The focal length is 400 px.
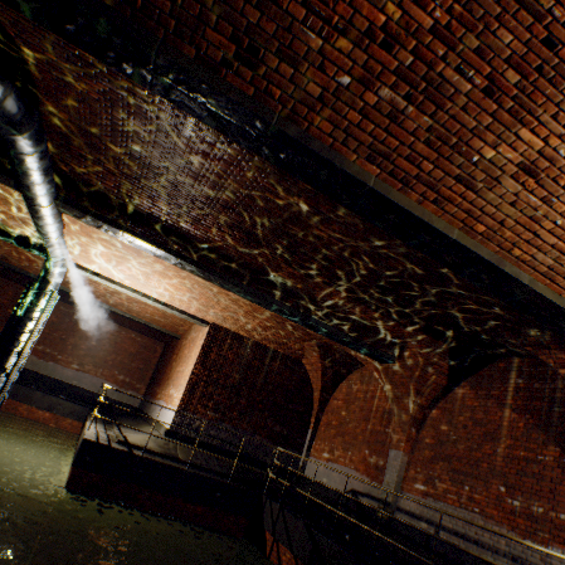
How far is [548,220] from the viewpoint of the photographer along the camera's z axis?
4665 millimetres

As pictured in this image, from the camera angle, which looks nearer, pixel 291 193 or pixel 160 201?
pixel 291 193

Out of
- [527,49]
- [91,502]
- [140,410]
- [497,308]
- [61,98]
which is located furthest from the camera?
[140,410]

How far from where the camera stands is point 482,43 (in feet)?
11.1

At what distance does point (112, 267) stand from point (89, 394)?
37.2 feet

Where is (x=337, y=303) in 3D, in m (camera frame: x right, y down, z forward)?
(1.20, 0.52, 8.98)

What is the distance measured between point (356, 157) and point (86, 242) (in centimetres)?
913

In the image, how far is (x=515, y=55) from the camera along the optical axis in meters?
3.42

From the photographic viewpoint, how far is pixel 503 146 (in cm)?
407

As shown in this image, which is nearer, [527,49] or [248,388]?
[527,49]

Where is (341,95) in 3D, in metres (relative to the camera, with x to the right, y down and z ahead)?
(0.54, -1.73, 3.98)

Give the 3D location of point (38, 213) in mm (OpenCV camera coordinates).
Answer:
(-4970, -1372, 8048)

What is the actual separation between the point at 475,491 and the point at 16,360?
11.9 m

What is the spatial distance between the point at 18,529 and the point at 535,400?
17.3 m

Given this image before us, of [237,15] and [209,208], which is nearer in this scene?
[237,15]

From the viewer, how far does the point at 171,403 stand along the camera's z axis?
13540 millimetres

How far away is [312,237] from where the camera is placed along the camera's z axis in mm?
6942

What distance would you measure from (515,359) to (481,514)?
326 cm

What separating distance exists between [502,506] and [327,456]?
244 inches

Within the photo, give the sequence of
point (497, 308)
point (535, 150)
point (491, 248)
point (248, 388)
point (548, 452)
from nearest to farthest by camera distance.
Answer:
point (535, 150) → point (491, 248) → point (497, 308) → point (548, 452) → point (248, 388)

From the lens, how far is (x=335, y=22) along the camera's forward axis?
3.50 metres

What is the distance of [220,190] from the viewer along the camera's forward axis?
6.54 meters

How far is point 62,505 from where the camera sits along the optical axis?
8.77m
